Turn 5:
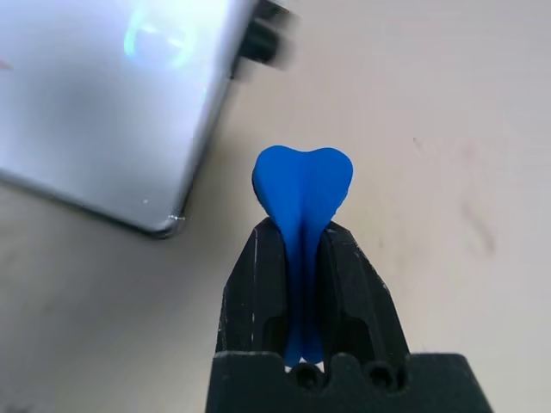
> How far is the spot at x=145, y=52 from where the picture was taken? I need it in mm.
Looks like 155 mm.
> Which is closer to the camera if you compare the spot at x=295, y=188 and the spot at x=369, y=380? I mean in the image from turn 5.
the spot at x=369, y=380
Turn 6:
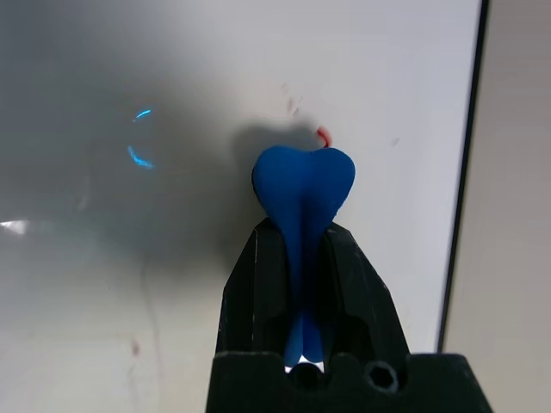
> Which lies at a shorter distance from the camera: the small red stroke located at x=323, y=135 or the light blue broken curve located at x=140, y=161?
The light blue broken curve is in front.
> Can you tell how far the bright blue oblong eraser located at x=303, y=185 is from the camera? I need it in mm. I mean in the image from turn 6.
Close to 116 mm.
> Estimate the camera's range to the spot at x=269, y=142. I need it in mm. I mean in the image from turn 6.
Depth: 139 mm.
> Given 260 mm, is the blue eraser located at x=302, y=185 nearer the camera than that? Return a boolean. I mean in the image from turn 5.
True
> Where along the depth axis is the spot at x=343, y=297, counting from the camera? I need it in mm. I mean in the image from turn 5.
Estimated at 82 mm.
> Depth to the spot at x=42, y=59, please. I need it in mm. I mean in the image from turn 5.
It's roughly 158 mm from the lens.
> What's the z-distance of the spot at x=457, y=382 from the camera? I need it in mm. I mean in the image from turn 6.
62 mm or so.
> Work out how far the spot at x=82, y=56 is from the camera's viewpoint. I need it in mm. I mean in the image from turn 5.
About 157 mm from the camera.
